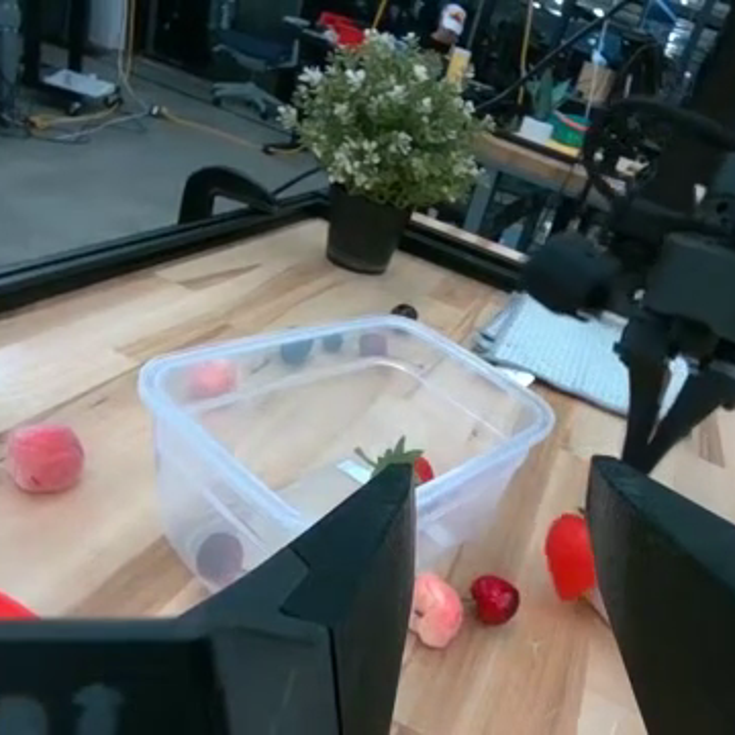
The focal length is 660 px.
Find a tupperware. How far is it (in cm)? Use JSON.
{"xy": [339, 439], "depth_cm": 39.4}
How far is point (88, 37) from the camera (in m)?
4.264
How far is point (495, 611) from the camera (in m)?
0.301
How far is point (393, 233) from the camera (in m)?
0.655
